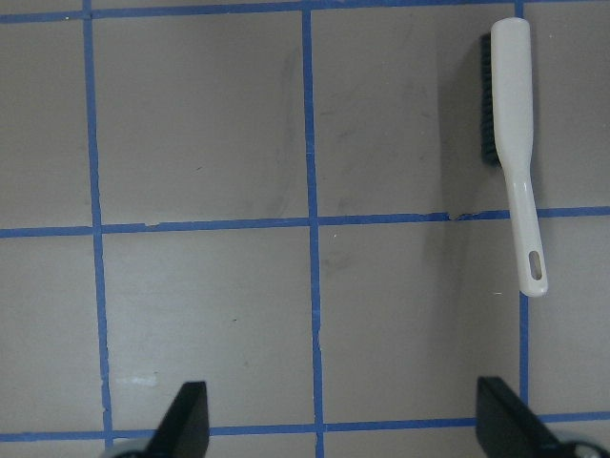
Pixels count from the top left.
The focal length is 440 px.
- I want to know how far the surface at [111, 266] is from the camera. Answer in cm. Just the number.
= 50
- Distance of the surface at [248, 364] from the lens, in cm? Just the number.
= 51
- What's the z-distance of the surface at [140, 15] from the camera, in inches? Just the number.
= 19
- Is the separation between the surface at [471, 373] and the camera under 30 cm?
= no
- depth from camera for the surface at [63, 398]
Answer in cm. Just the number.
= 51
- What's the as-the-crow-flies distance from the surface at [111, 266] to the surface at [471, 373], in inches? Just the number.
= 17
